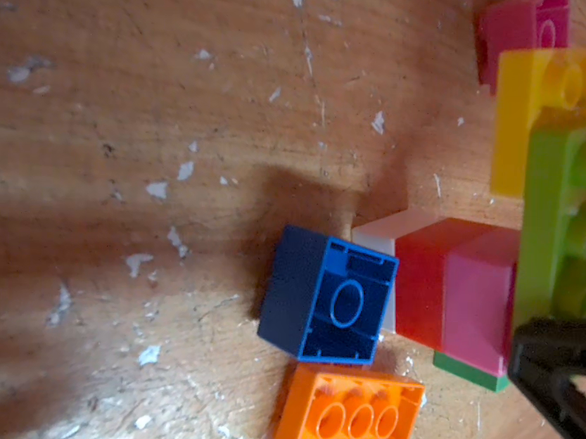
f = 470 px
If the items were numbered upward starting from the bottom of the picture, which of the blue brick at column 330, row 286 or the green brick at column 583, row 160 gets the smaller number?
The blue brick.
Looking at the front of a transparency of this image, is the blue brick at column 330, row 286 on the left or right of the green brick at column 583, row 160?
Left.
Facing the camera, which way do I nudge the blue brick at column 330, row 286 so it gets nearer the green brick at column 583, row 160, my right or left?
Left.
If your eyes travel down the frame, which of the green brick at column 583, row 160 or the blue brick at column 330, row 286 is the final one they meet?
The blue brick.
